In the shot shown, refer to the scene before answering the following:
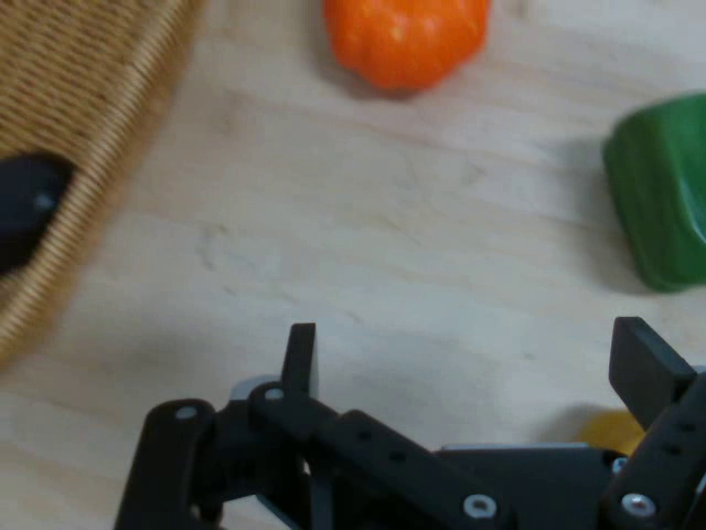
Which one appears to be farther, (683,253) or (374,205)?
(374,205)

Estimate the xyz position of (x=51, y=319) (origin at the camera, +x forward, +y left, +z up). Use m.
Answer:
(0.312, 0.140, -0.026)

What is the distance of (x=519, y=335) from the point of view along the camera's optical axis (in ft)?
1.03

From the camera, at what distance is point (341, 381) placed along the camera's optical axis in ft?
1.02

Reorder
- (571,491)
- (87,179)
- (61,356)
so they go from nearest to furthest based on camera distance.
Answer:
(571,491), (87,179), (61,356)

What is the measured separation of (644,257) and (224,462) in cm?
22.1

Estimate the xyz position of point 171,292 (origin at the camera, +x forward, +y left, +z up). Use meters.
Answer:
(0.320, 0.087, -0.013)

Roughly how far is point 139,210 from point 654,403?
0.25 meters

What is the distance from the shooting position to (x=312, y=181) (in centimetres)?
32.9

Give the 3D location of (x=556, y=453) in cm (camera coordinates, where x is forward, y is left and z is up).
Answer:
(11.7, -3.5, -3.3)

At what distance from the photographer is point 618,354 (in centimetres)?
18.2

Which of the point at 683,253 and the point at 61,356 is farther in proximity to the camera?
the point at 61,356

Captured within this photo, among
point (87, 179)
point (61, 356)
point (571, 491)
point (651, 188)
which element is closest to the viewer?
point (571, 491)

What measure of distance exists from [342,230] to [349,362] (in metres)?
0.06

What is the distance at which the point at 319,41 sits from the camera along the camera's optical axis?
1.124ft

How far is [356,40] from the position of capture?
299 mm

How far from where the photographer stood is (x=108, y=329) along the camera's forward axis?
317 mm

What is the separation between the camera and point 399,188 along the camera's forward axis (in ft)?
1.07

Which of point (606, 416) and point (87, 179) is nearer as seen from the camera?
point (87, 179)

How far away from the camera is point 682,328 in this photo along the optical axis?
1.022 feet

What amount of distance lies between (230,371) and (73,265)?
84 millimetres

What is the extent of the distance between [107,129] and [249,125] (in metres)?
0.09

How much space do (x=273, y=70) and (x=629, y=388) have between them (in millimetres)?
239
